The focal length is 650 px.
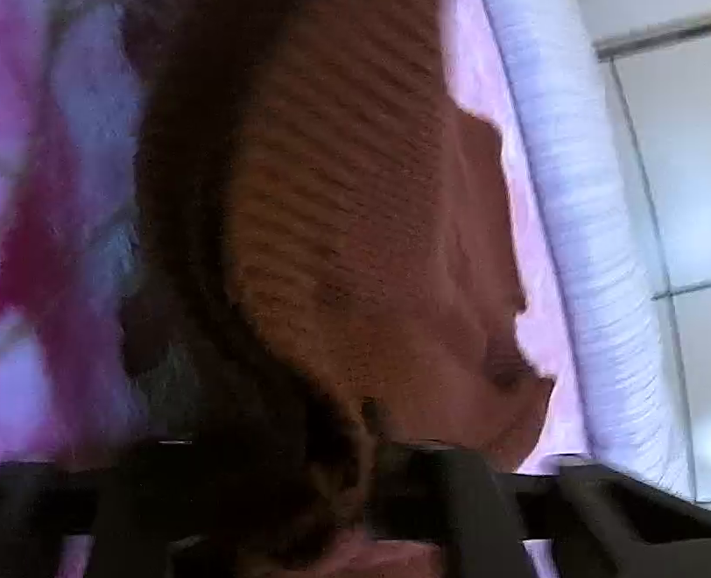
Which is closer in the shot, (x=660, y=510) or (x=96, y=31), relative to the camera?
(x=660, y=510)

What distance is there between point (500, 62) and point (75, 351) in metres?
0.994

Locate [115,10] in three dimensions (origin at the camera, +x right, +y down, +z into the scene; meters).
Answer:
(-0.064, -0.075, 0.158)

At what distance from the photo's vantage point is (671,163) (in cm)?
226.9

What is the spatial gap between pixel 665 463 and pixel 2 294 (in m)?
1.218

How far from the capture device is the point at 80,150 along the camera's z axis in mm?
144

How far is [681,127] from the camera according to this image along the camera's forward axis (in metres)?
2.233

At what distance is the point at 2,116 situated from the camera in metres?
0.129

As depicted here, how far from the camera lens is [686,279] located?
2303 millimetres

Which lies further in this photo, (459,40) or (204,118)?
(459,40)

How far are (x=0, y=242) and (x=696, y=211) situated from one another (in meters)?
2.546

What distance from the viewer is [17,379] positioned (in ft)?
0.420

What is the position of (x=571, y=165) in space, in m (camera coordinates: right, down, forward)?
(0.353, -0.199, 1.026)

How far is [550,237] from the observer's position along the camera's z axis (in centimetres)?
103.3

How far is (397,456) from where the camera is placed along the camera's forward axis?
0.107 meters

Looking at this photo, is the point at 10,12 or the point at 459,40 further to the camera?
the point at 459,40

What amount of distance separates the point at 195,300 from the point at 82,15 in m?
0.095

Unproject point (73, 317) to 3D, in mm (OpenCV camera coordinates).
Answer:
(-63, 6, 139)

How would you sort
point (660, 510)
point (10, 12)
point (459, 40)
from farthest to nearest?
point (459, 40), point (10, 12), point (660, 510)

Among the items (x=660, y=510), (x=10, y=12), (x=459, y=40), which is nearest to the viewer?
(x=660, y=510)

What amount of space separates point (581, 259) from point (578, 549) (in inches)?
39.89

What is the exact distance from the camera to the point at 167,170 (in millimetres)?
99

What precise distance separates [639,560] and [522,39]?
3.490 feet
